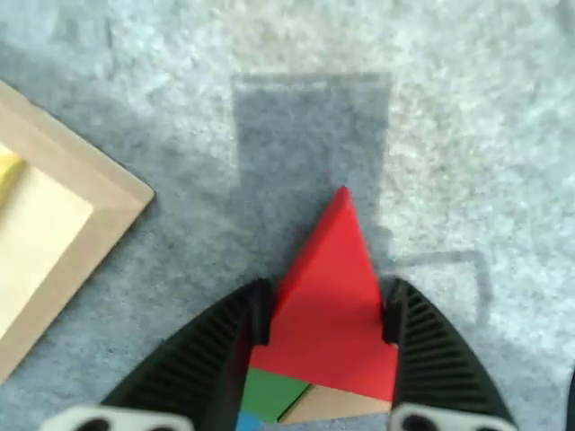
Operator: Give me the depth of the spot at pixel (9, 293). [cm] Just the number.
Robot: 14
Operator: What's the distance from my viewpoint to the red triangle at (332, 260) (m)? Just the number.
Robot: 0.11
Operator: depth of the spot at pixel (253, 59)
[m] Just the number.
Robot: 0.10
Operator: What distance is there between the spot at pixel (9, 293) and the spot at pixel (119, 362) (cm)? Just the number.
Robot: 5
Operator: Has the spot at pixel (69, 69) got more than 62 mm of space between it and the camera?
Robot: yes
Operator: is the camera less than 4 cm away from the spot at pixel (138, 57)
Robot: no
